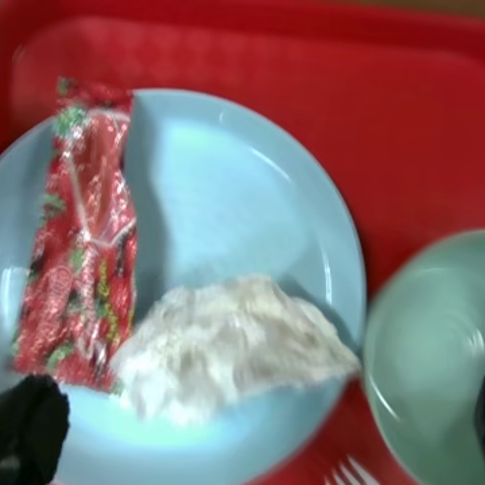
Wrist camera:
Q: Would turning the camera to the right make the red wrapper drift toward the edge of the frame?
A: yes
Q: Which side of the image centre is crowded by the red wrapper, left or right?
A: left
